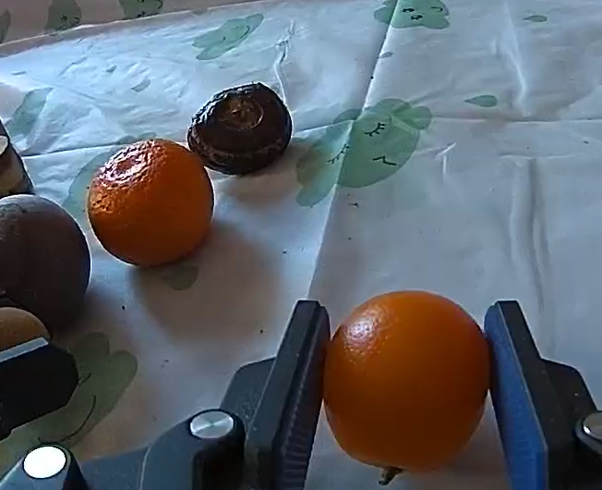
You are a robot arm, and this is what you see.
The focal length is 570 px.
From the camera's viewpoint, the closer of point column 69, row 165 and the orange at column 405, row 378 is the orange at column 405, row 378.
From the camera's viewpoint, the closer of point column 325, row 349 and point column 282, row 118 is point column 325, row 349.
From the camera's viewpoint, the closer of point column 171, row 136 and point column 458, row 338 is point column 458, row 338.
The distance between the lens and point column 284, row 352 is 0.11m.
The camera is separated from point column 428, row 430 by 0.10m.
Measured point to point, the orange at column 405, row 378 and point column 325, row 349 are 0.02m apart.
